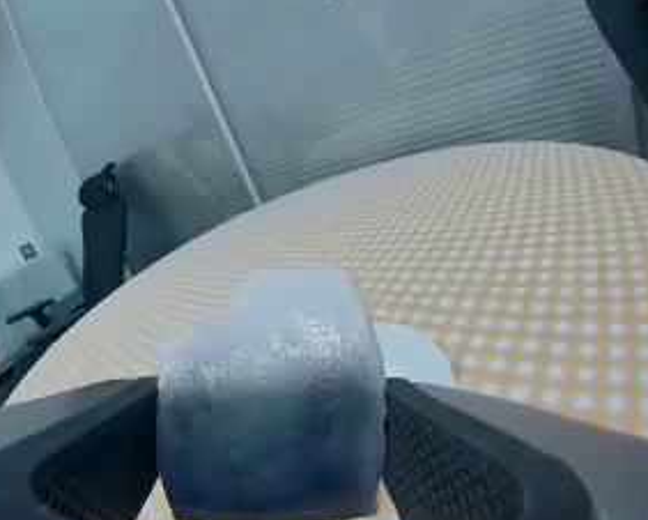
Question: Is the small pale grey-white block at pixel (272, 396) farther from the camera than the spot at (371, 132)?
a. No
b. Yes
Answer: a

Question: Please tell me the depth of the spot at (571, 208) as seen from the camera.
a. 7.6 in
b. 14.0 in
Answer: b

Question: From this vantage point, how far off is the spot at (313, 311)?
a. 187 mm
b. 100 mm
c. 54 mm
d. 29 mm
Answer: b

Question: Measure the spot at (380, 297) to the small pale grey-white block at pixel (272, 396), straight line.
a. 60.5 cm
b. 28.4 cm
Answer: b

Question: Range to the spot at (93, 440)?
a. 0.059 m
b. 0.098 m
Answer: a

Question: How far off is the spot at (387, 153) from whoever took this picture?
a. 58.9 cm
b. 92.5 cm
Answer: b

